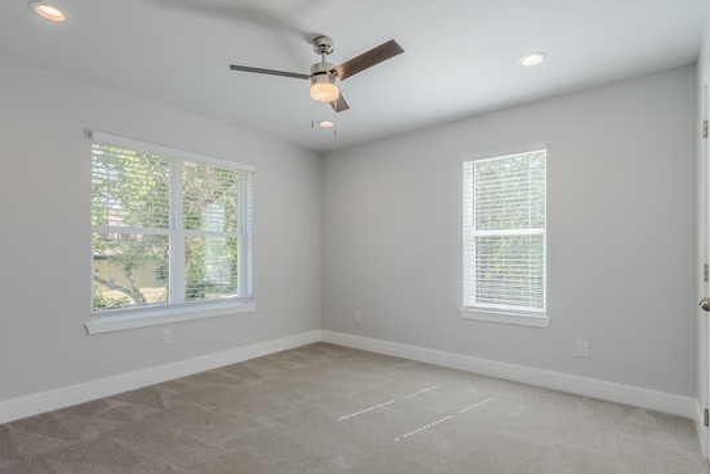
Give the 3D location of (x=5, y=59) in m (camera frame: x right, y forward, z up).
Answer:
(-2.50, 2.83, 1.26)

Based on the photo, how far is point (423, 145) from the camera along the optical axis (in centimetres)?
439

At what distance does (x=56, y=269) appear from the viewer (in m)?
3.02

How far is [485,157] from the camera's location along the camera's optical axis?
3.90 metres

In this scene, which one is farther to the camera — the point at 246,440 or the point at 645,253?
the point at 645,253

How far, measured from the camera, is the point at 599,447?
2.38m

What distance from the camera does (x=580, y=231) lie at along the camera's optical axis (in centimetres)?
334

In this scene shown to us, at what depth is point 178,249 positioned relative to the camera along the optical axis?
12.7 feet

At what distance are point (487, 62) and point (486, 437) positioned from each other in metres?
2.60

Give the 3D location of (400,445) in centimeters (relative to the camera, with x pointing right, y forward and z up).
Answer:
(28, 240, -131)

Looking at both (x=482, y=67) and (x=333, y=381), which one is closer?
(x=482, y=67)

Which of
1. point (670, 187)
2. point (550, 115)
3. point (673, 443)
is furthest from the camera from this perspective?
point (550, 115)

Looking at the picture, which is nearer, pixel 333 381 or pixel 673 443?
pixel 673 443

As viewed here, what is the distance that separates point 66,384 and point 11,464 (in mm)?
911

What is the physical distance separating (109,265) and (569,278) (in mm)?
4015

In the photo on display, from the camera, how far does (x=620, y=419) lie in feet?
9.09

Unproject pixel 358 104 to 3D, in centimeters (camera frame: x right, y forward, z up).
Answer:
(3, 365, 122)

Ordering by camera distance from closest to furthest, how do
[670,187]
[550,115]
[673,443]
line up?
[673,443] → [670,187] → [550,115]

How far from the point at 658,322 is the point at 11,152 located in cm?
497

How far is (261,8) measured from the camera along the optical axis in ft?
7.48

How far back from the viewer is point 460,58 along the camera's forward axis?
9.28 ft

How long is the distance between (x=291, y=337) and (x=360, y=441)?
2.59 meters

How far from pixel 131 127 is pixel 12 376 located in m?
2.16
